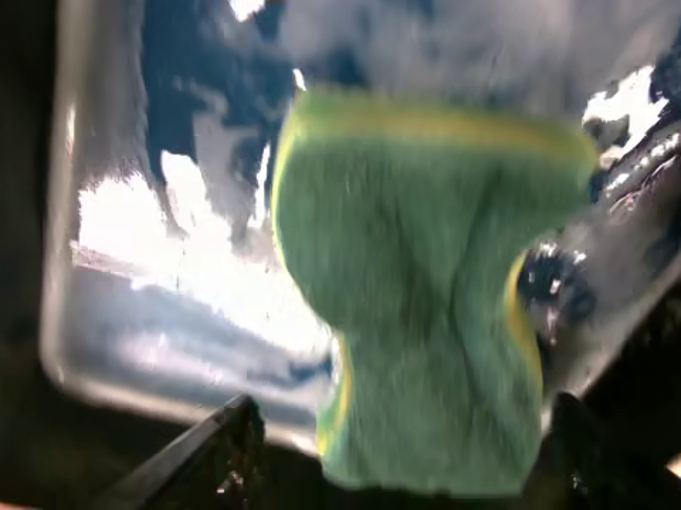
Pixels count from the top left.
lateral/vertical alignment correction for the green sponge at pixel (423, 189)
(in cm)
0.4 to the right / 4.5 up
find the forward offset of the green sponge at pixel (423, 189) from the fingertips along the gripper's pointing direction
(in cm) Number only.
1.3
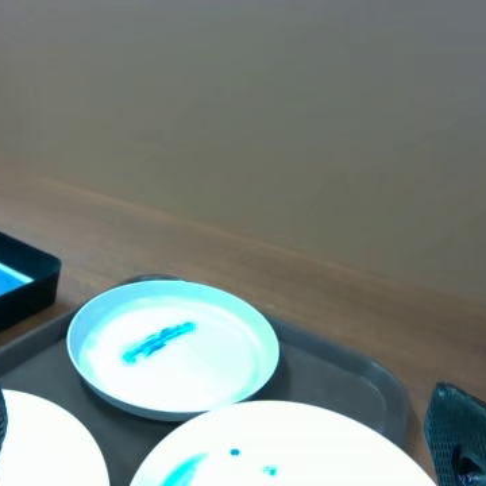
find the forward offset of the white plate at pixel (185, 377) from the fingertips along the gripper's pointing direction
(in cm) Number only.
21.4
